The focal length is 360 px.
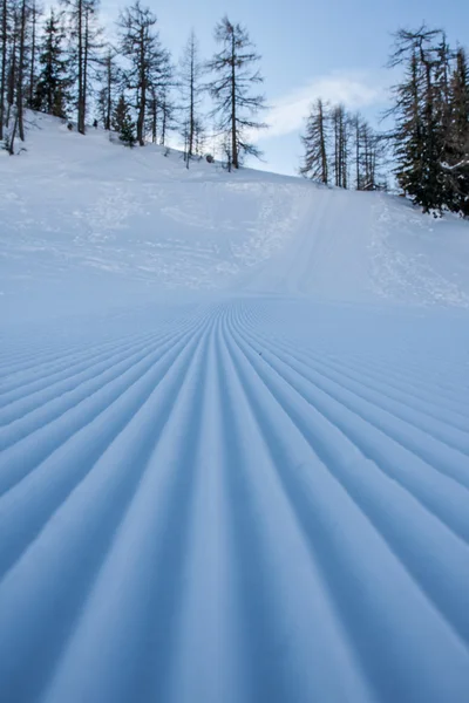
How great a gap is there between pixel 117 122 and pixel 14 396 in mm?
29413

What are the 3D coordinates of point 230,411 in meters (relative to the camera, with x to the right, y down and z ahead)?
(-0.02, 0.31, 1.87)

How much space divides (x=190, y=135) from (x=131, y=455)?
79.3 ft

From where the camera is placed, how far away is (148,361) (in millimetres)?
3010

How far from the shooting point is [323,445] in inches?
58.4

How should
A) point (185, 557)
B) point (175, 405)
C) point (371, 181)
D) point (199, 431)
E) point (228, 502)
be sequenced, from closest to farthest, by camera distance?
point (185, 557)
point (228, 502)
point (199, 431)
point (175, 405)
point (371, 181)

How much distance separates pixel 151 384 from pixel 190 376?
1.06 feet

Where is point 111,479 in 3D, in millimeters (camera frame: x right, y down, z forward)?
(-399, 418, 1182)

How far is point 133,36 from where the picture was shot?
20531 mm

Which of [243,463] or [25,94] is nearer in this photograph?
[243,463]

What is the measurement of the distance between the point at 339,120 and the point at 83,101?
1968cm

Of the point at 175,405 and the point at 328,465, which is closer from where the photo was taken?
the point at 328,465

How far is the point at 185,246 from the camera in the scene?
12523 millimetres

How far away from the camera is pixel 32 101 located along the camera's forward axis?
22984 mm

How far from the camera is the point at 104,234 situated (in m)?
12.1

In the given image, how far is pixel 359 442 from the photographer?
1.52 m

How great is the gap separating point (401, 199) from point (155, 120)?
1840 cm

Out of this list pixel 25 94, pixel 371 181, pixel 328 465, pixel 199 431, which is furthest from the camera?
pixel 371 181

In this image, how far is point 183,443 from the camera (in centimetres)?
148

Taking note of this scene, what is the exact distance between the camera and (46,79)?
24.1 meters

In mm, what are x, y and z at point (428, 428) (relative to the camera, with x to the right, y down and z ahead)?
(901, 357, 1687)

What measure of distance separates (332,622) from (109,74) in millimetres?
32530
